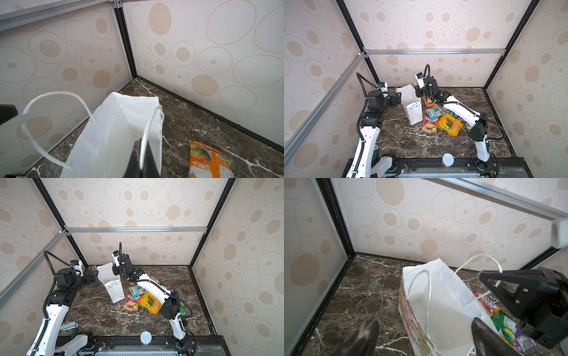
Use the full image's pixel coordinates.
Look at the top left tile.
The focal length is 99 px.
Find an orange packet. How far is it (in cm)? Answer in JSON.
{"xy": [210, 160], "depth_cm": 30.8}
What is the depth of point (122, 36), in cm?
55.3
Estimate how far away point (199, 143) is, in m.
0.352
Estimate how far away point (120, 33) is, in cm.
54.5
